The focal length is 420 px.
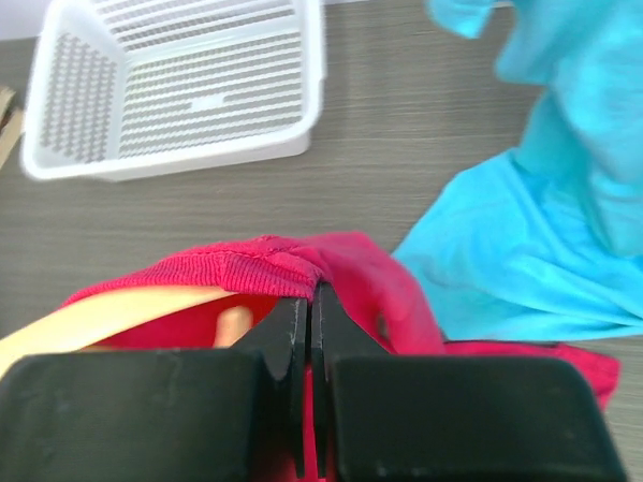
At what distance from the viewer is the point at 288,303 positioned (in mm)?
116

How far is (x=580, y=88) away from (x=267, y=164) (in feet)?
1.144

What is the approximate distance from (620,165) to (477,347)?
200 mm

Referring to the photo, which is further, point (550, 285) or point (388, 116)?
point (388, 116)

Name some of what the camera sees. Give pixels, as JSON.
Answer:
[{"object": "hanger", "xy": [104, 317]}]

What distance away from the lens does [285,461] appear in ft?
0.209

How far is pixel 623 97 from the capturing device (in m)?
0.230

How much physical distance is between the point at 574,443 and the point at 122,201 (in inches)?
23.27

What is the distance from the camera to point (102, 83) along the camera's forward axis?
0.565 metres

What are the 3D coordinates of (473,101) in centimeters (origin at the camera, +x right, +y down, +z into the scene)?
(17.3, -15.8, 47.5)

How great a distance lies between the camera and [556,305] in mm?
383

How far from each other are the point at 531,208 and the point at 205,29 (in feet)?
1.552

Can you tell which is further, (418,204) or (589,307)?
(418,204)

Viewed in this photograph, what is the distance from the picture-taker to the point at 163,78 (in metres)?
0.583

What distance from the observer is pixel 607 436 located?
0.031 metres

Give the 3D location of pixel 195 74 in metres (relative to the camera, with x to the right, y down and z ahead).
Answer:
(-0.172, -0.227, 0.571)

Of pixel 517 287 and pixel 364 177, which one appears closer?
pixel 517 287

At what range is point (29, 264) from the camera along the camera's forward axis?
0.555 m
